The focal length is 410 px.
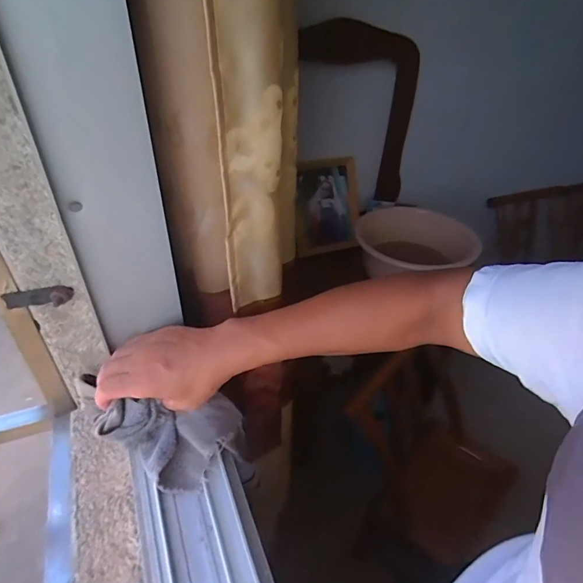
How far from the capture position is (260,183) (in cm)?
47.7

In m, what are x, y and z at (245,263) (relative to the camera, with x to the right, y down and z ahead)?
(-0.059, -0.036, 0.536)

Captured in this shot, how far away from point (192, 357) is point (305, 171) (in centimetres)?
96.4

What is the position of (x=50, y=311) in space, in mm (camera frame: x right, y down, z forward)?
(-255, 22, 443)

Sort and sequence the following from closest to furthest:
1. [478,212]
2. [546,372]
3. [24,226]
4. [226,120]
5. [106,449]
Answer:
[546,372] → [24,226] → [226,120] → [106,449] → [478,212]

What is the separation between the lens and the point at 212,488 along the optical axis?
41.7 centimetres

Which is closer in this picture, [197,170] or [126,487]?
[126,487]

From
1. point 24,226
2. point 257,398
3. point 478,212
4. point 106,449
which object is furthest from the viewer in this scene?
point 478,212

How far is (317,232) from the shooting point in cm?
134.7

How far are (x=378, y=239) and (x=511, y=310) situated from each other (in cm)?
107.4

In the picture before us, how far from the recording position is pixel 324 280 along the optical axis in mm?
1399

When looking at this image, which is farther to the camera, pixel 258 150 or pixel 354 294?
pixel 258 150

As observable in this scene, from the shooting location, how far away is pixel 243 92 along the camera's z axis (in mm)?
414

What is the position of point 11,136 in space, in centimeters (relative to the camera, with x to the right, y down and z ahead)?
(-22.6, -12.5, 34.3)

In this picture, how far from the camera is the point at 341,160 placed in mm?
1305

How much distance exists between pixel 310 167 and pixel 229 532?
3.550 feet

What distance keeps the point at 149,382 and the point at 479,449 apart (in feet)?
3.838

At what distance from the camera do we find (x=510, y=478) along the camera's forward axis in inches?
45.20

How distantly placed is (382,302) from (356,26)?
939 mm

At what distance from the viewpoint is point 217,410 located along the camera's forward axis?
46.4cm

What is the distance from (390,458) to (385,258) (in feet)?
1.787

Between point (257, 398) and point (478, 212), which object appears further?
point (478, 212)

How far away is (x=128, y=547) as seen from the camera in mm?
400
